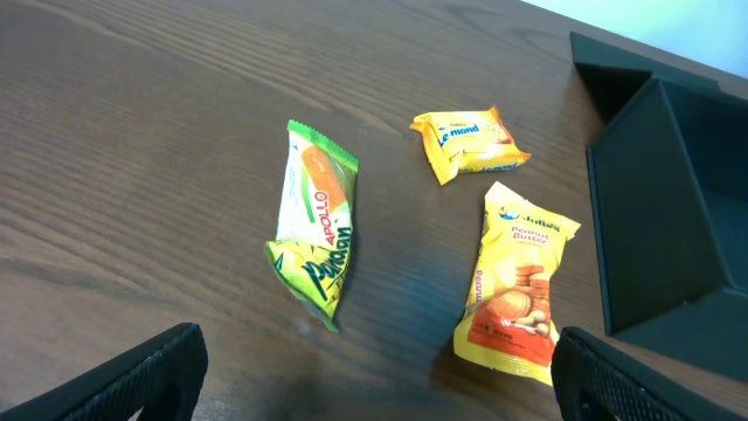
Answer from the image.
Drawing a vertical line through the yellow packet at (505, 332), how many of the green packet at (307, 252) and the yellow packet at (505, 332) lie strictly to its left in the picture: one or none? One.
With the photo rotated by one half turn, is the green packet at (307, 252) to the right or left of the yellow packet at (505, 332)? Right.
